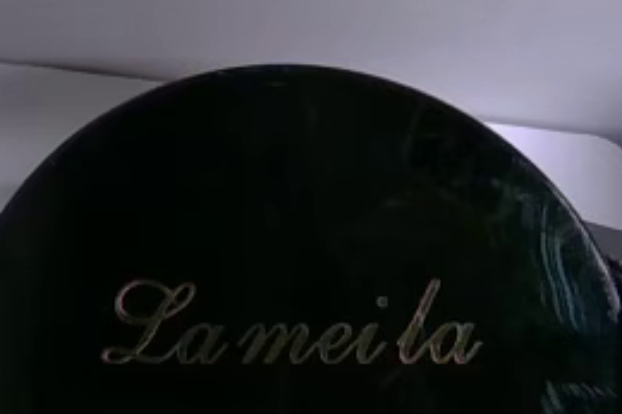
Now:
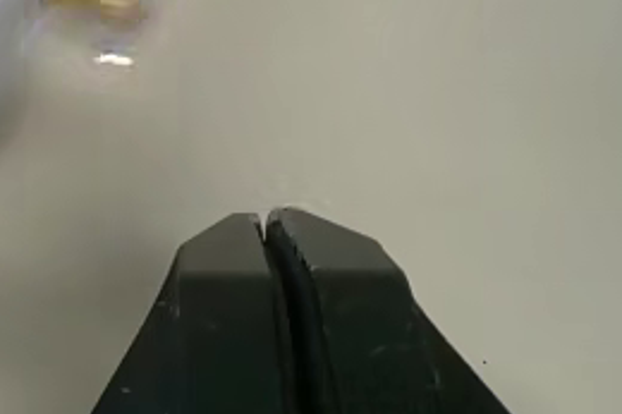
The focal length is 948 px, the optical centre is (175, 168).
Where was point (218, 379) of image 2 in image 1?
on the gripper
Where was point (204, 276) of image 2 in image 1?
on the gripper
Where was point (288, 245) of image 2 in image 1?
on the gripper
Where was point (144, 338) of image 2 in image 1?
on the gripper
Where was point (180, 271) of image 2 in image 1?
on the gripper
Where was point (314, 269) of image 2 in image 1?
on the gripper
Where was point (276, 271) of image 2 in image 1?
on the gripper
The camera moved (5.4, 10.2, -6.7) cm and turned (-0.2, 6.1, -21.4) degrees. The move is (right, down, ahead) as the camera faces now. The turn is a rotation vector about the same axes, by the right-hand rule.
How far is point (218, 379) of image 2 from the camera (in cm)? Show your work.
Match in image 1: it moves with the camera, so can't triangulate
Estimated depth ≈ 6.6 cm
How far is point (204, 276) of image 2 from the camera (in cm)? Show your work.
Match in image 1: it moves with the camera, so can't triangulate
Estimated depth ≈ 7.6 cm
